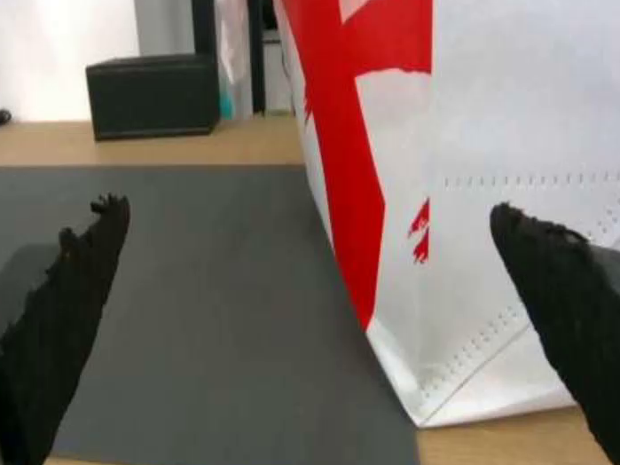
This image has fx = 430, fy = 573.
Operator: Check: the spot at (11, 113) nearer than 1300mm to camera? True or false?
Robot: True
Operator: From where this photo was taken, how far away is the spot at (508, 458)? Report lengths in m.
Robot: 0.221m
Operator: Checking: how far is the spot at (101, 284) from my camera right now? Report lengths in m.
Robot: 0.104m
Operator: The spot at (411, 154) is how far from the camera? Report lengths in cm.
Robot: 19.5cm
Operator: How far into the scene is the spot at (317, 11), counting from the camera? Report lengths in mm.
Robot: 212mm
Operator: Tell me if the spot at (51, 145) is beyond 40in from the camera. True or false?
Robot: False
